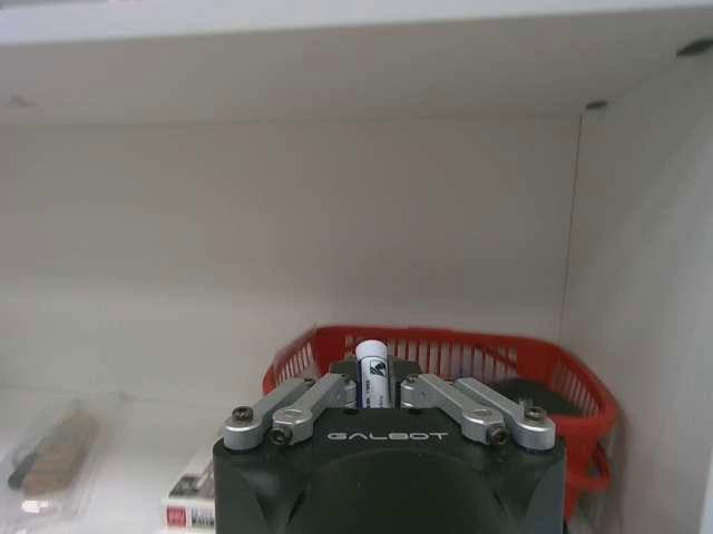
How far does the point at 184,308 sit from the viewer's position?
50.3cm

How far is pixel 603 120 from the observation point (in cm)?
34.5

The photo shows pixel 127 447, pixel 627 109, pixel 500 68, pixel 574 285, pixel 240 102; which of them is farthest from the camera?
pixel 127 447

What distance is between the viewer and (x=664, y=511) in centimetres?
23.6

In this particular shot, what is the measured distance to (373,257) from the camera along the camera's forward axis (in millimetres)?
453

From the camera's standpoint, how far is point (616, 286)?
0.308 metres

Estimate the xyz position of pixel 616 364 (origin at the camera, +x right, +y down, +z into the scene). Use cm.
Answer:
(18.5, 6.5, 30.0)

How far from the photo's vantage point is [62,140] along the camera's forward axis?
494mm

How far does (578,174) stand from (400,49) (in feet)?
0.825

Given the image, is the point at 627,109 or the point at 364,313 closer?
the point at 627,109

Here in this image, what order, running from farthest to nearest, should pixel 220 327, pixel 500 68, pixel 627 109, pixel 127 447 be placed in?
1. pixel 220 327
2. pixel 127 447
3. pixel 627 109
4. pixel 500 68

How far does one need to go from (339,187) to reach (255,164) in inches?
3.66

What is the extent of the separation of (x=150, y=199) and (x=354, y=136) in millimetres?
240

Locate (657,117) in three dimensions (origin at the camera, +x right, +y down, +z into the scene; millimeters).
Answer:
(185, -93, 260)

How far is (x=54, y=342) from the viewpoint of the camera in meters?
0.544

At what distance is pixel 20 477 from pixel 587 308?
49.5 centimetres

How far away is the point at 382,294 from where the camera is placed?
45.8 cm

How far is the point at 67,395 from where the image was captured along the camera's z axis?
0.540m

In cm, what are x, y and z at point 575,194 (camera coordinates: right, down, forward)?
(21.0, -7.2, 40.4)

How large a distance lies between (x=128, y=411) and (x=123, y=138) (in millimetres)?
312

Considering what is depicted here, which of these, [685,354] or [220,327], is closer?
[685,354]

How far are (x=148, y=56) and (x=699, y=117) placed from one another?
0.294 m

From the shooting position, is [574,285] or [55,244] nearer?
[574,285]
